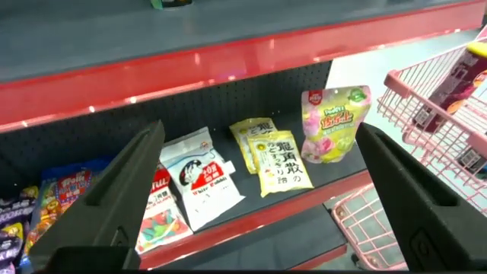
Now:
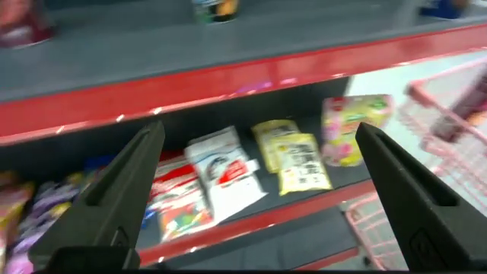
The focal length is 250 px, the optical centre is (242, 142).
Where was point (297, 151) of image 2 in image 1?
[277, 149]
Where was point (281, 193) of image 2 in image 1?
[262, 195]
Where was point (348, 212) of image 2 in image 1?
[334, 210]
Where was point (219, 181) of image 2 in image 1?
[194, 186]
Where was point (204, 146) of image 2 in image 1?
[176, 149]
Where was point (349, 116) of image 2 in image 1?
[328, 109]
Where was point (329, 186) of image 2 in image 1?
[311, 185]
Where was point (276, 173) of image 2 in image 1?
[256, 174]
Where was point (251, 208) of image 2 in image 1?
[229, 213]
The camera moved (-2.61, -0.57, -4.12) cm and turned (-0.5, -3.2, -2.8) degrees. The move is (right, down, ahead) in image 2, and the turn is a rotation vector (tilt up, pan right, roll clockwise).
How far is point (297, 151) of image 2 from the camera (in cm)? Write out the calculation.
In image 1: (277, 149)
Lens distortion: small
Corrected for the turn = (277, 149) rotated by (0.5, 3.2, 2.8) degrees = (291, 149)
Shift in x = 291 - 297 = -6 px, too small to triangulate
Estimated depth ≈ 70.3 cm
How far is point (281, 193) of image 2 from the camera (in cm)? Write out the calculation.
In image 1: (262, 195)
Lens distortion: small
Corrected for the turn = (262, 195) rotated by (0.5, 3.2, 2.8) degrees = (273, 194)
Shift in x = 273 - 281 = -8 px, too small to triangulate
Estimated depth ≈ 63.6 cm
